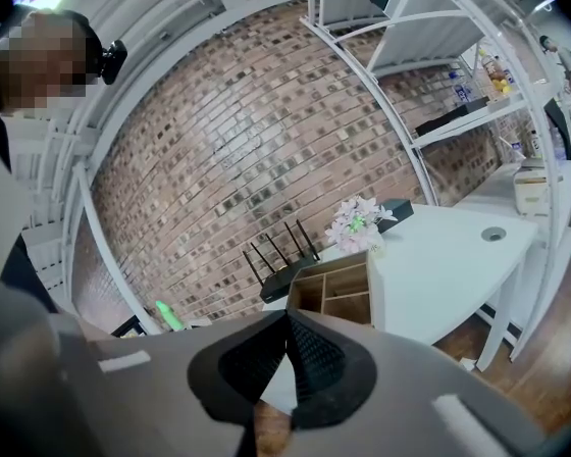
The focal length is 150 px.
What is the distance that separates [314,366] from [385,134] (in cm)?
89.7

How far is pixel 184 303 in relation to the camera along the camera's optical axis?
3.176ft

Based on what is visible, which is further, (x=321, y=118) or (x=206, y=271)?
(x=206, y=271)

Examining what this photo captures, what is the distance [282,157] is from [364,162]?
0.387 meters

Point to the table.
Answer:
[445,248]

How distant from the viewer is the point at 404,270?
31.7 centimetres

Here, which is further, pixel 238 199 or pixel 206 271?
pixel 206 271

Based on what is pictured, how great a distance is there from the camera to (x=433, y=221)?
390 mm

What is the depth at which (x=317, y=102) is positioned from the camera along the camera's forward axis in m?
0.626

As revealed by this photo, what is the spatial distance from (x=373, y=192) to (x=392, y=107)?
422 mm

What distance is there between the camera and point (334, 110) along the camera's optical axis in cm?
62.4

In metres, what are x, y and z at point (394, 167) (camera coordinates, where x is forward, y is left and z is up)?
(0.634, -0.525, 0.301)

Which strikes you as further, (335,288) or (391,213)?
(391,213)

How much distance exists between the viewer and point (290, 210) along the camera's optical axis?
746mm

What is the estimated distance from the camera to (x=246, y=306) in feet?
2.913

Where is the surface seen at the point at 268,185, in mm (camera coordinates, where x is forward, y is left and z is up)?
(736, 82, 210)

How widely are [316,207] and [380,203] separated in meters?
0.318

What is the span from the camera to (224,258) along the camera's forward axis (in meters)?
0.840
